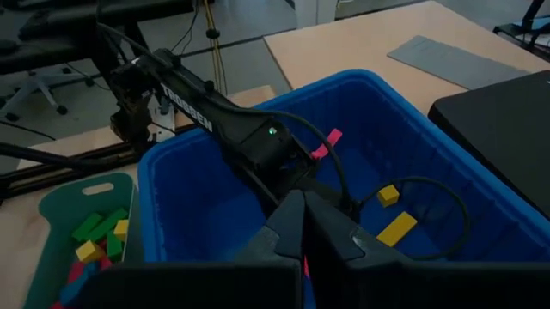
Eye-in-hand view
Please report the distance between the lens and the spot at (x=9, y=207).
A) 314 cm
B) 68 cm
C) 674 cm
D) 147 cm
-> B) 68 cm
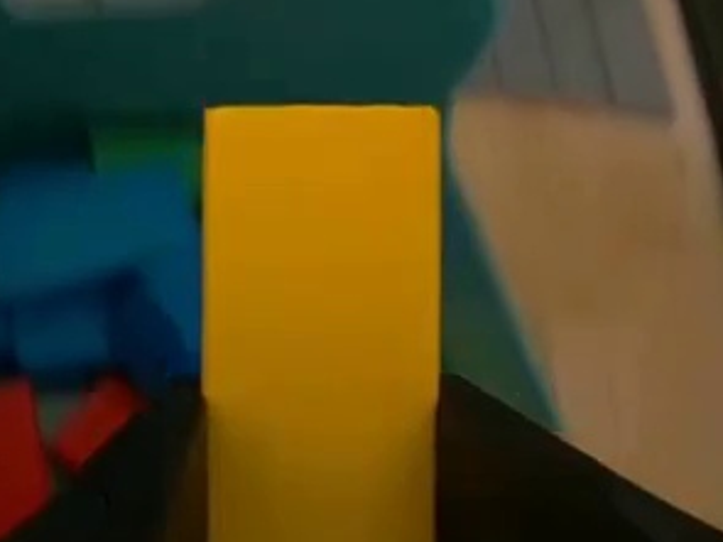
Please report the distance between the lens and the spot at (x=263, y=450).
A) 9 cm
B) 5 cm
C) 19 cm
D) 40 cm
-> A) 9 cm
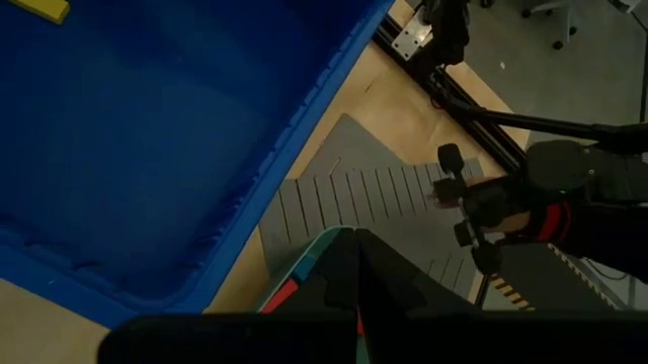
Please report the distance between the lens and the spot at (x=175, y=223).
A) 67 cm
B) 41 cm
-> B) 41 cm
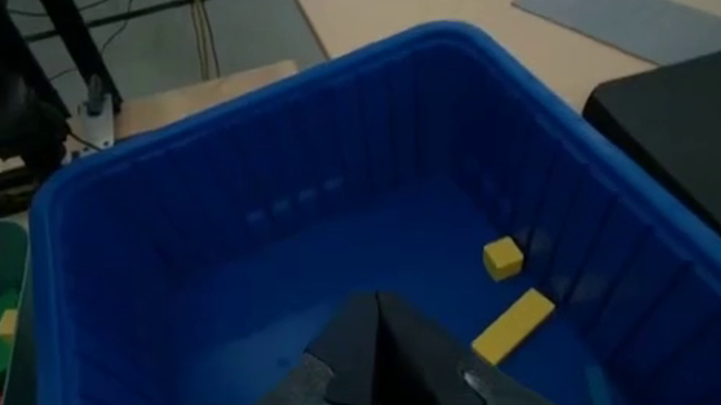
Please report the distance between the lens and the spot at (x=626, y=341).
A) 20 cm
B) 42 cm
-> B) 42 cm
